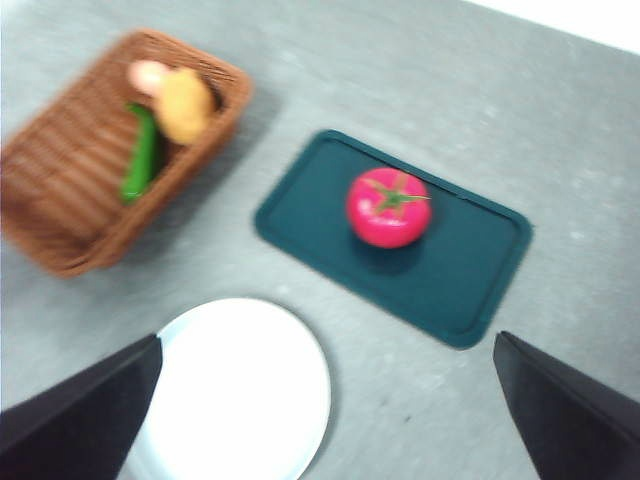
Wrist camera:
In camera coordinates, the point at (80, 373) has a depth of 0.098 m.
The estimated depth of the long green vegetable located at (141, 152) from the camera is 0.508 m.
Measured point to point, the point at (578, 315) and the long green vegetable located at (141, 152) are 0.485 m apart.
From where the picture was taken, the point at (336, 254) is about 0.473 m away.
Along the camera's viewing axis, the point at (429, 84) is 0.569 m out.
